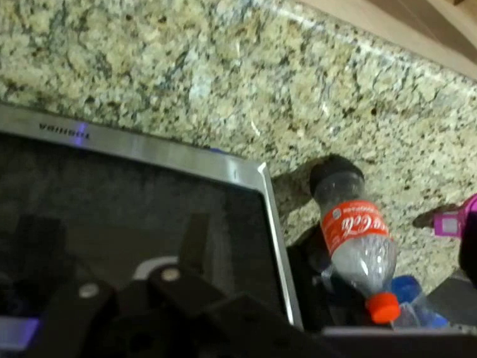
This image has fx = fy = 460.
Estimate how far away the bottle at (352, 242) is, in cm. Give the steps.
True span ~ 7.0 cm
Opposite edges: (329, 253), (386, 226)
Span in the image = sqrt((386 - 329)**2 + (253 - 226)**2) = 63 px
Distance = focal length * true span / span in the image = 460 * 7.0 / 63 = 51.1 cm
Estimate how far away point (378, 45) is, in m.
0.516
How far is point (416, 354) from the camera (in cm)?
9.0
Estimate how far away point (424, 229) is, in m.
0.746
